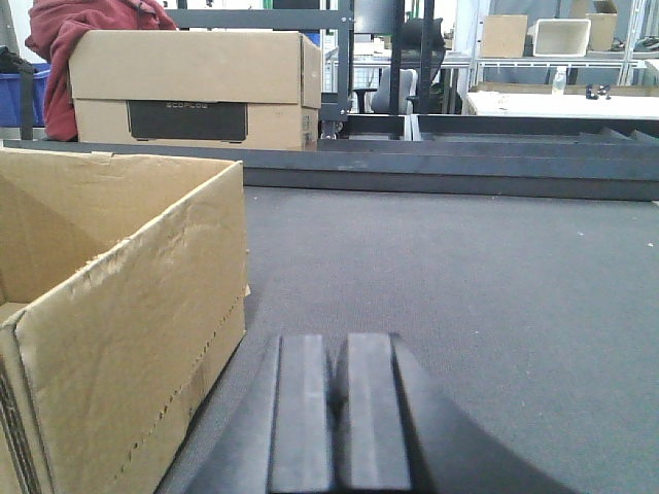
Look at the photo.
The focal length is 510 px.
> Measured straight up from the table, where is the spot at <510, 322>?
0.000 m
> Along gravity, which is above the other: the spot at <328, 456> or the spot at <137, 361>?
the spot at <328, 456>
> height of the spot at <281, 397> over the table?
0.257 m
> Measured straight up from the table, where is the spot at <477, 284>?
0.000 m
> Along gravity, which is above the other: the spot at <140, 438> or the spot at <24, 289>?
the spot at <140, 438>
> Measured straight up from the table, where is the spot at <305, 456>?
0.259 m
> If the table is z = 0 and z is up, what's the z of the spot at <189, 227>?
0.175 m
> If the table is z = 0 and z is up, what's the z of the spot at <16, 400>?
0.163 m
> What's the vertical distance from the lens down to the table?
0.318 m
